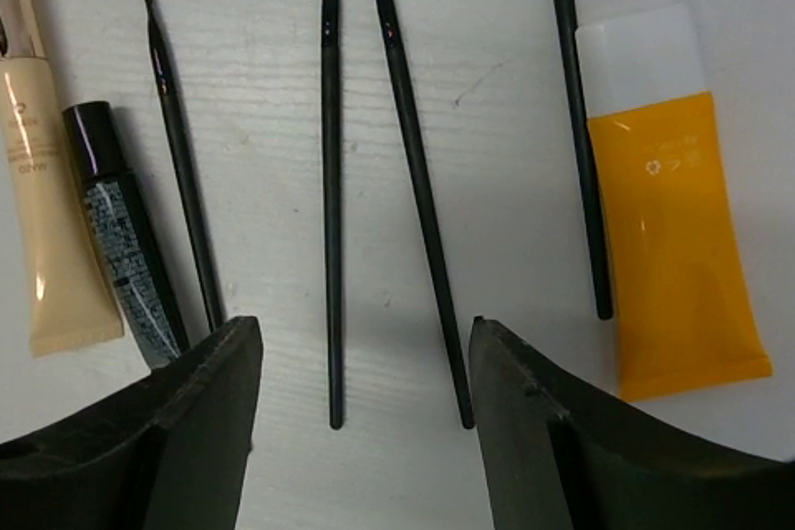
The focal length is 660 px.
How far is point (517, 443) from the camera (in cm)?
9.9
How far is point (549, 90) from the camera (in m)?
0.203
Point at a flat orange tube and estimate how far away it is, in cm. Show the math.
Position in the image: (674, 236)
Opposite edges: (623, 18), (697, 388)
Apparent size = sqrt((697 - 623)**2 + (388 - 18)**2) = 377 px
Actual size ~ 11.3 cm
Depth = focal length * actual size / apparent size = 660 * 11.3 / 377 = 19.8 cm
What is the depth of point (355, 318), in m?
0.217
